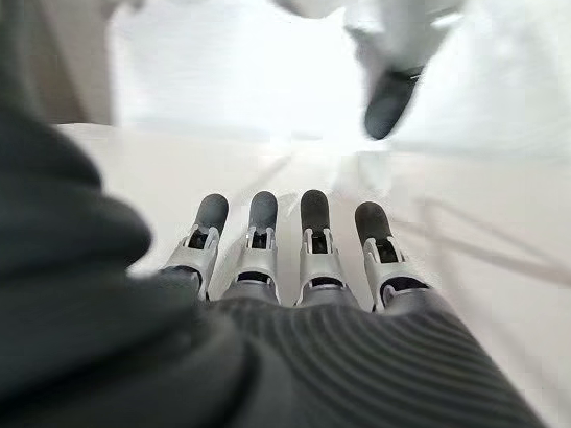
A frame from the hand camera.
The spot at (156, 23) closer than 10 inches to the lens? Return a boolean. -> False
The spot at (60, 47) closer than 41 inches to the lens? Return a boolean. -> True
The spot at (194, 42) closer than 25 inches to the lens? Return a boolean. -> True
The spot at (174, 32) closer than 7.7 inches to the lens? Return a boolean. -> False
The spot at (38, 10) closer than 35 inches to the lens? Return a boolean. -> True
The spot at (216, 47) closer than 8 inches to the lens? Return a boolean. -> False
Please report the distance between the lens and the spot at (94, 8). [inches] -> Around 19.3 inches
